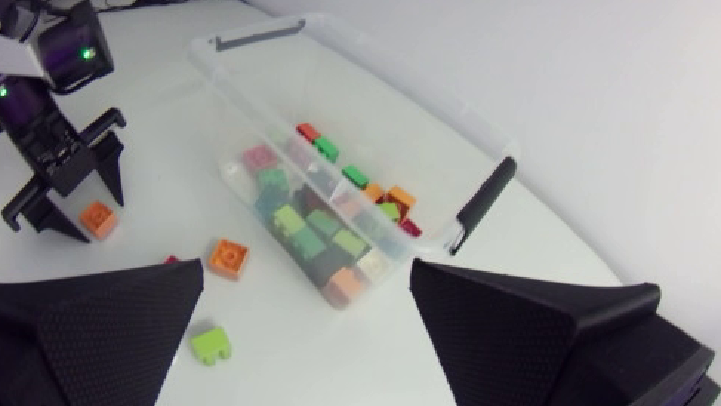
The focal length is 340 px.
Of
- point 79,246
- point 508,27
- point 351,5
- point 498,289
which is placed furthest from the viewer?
point 351,5

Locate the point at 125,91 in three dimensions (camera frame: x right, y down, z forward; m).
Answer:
(-0.384, -0.183, 0.434)

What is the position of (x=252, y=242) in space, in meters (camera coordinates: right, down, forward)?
(-0.116, 0.044, 0.351)

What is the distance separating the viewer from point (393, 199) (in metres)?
0.375

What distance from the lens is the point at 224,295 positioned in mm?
306

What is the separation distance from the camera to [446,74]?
57.0 centimetres

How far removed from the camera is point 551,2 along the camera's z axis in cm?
38.3

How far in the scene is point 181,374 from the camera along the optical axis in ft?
0.802

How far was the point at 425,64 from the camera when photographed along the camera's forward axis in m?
0.583

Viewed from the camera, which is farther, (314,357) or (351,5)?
(351,5)

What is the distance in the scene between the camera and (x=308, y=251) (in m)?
0.308

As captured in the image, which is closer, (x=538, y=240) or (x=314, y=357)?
(x=314, y=357)

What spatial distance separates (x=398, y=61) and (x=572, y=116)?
33.4 cm

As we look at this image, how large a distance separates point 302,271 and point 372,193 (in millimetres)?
122

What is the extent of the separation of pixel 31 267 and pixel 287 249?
304 mm

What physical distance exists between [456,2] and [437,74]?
0.143 m

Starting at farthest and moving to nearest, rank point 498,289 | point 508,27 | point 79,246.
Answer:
1. point 508,27
2. point 79,246
3. point 498,289

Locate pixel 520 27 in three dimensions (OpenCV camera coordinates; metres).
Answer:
(0.264, -0.267, 0.439)

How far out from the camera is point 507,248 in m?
0.458

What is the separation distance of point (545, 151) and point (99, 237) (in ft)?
2.170

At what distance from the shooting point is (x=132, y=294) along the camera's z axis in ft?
0.206

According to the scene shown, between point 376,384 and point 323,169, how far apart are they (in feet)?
0.732

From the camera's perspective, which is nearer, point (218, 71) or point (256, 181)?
point (218, 71)
